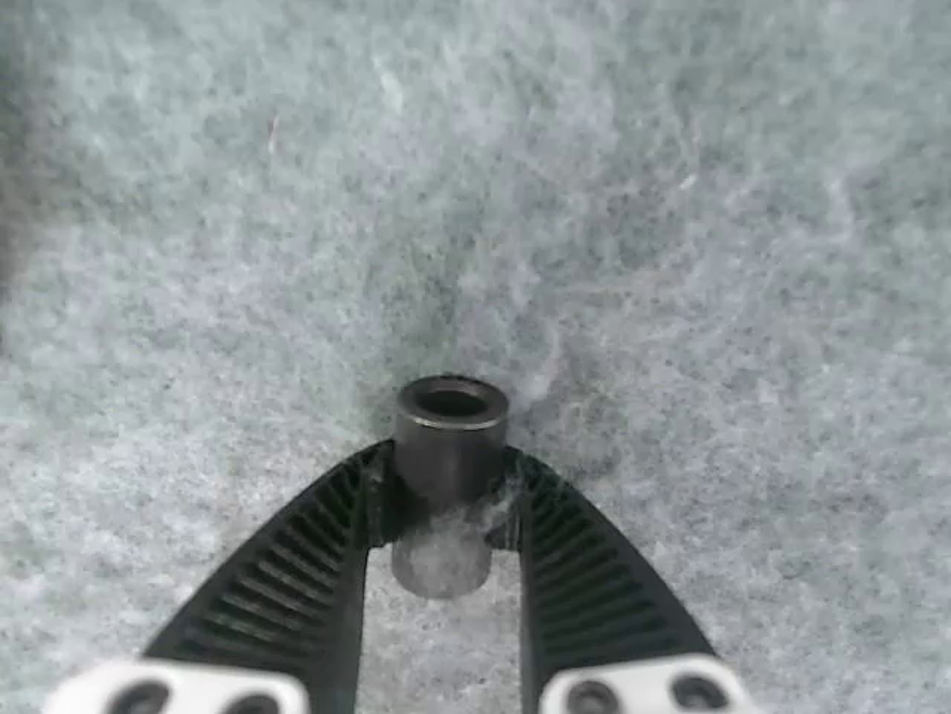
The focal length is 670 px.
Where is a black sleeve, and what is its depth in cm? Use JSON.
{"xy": [449, 424], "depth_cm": 10.2}
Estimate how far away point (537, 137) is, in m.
0.104
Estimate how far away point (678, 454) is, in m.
0.122
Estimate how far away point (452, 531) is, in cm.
10.9
